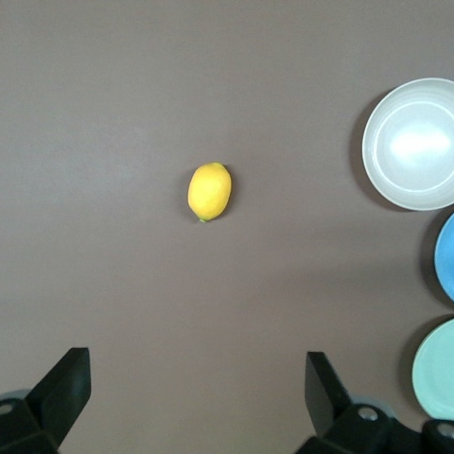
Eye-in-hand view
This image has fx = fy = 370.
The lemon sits 53.0 cm from the camera.
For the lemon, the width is 6.1 cm.
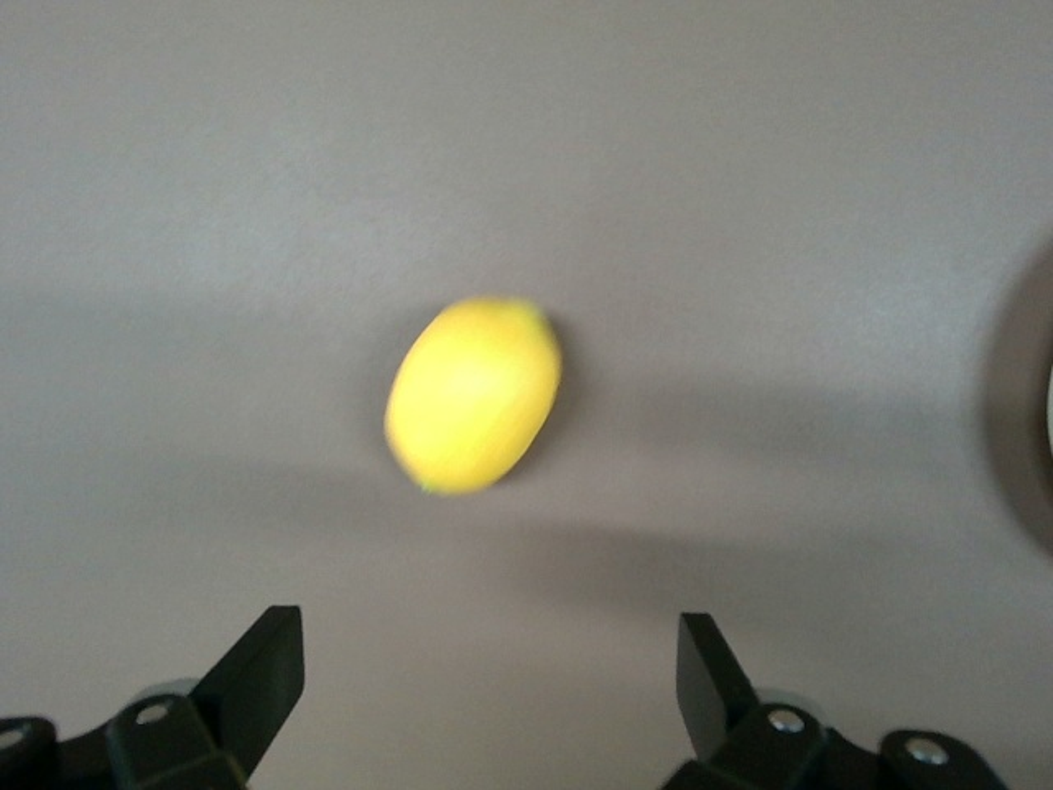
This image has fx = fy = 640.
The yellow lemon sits 23.5 cm from the camera.
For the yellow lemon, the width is 5.8 cm.
